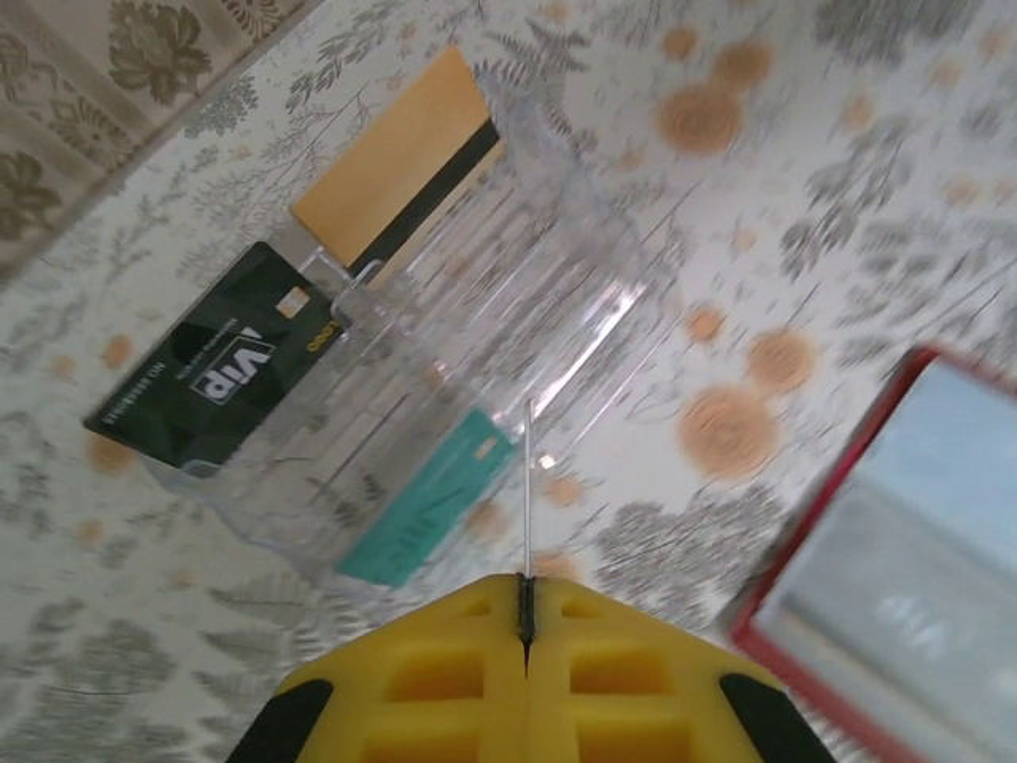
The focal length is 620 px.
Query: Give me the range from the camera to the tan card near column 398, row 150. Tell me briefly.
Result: Maybe 23.4 cm.
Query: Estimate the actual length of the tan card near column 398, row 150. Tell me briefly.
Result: 8.7 cm or so.
